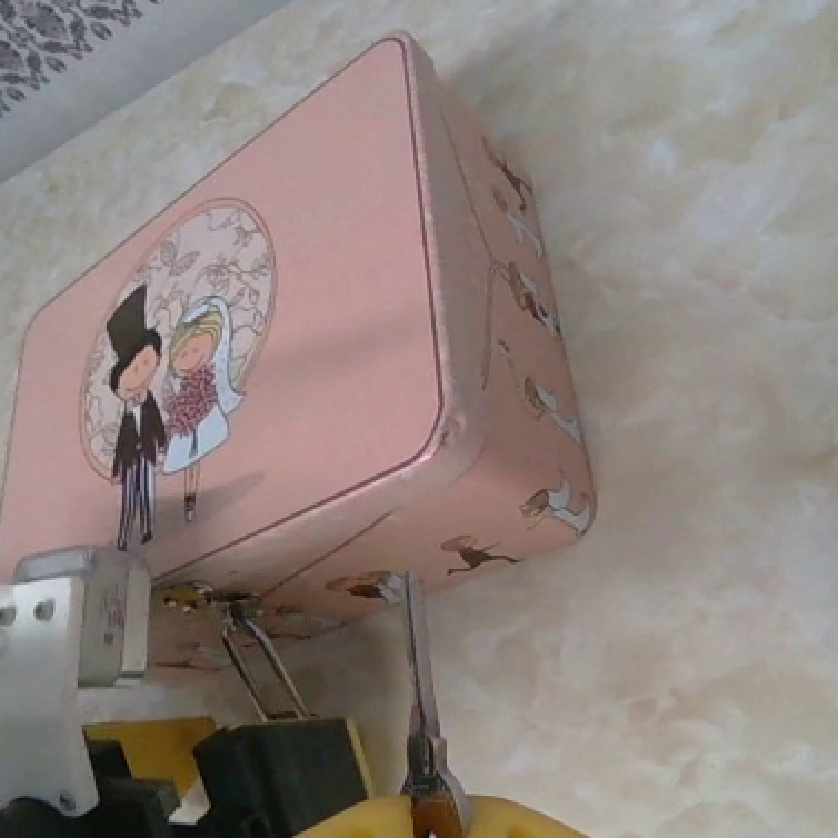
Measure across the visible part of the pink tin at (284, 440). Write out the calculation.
Actual size ≈ 18.8 cm
Edge pixels: (194, 186), (347, 618)
Size in pixels = √((347 - 194)² + (618 - 186)²) = 458 px
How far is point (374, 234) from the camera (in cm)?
27.8
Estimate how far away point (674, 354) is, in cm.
29.8
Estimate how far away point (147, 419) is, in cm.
33.0
